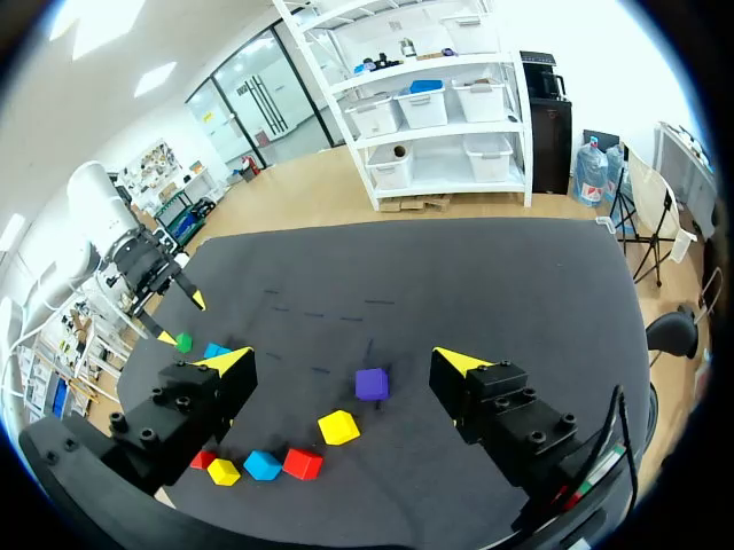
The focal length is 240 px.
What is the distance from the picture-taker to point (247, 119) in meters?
3.259

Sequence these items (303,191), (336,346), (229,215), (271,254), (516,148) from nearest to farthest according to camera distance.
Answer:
(336,346) < (271,254) < (516,148) < (303,191) < (229,215)

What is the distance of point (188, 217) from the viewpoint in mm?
3425

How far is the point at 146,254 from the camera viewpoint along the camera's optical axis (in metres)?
0.284

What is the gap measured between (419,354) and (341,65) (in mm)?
2279

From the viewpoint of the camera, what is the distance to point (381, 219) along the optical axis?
174.9cm

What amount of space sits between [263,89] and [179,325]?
3792 mm

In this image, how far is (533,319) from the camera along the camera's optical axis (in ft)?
0.749

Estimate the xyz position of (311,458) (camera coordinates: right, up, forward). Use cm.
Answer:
(-4.3, -20.4, 19.6)

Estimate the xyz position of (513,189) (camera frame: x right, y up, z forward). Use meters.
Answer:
(1.020, 0.492, 1.230)

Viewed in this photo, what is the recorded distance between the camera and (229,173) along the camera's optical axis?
4.232 m

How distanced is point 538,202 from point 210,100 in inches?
188.18

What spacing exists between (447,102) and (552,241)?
154.2 cm

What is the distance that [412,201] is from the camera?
1.669m

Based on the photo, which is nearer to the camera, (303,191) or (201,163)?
(303,191)

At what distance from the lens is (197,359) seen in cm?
40.6

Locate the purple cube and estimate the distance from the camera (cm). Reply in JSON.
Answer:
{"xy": [369, 384], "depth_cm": 23.5}

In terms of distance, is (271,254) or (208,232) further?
(208,232)

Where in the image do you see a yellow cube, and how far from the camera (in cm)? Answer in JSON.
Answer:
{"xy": [338, 427], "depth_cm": 21.2}
